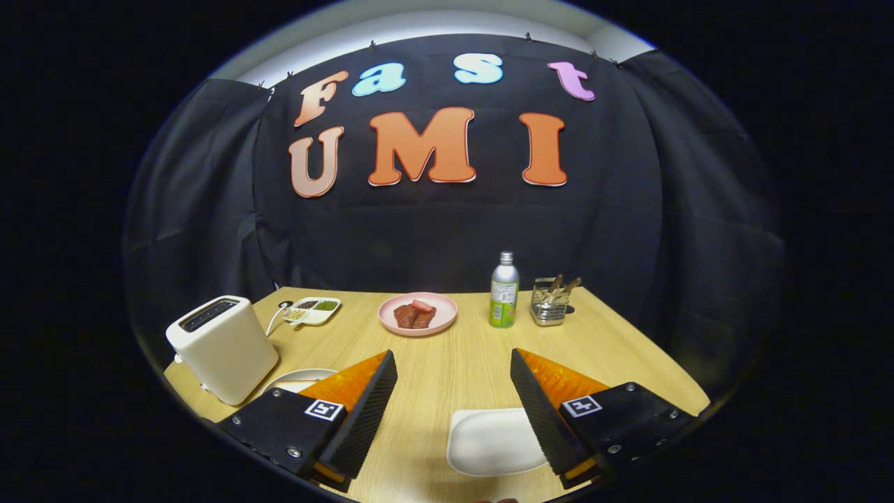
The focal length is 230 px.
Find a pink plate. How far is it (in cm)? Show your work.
Pixel: (438, 301)
Edges: (378, 314), (456, 314)
Size in pixels = 456 - 378 = 78 px
Real size: about 20.3 cm
Depth = focal length * real size / size in pixels = 230 * 20.3 / 78 = 59.9 cm
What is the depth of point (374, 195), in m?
0.745
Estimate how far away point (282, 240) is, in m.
0.882
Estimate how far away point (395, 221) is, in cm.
76.7
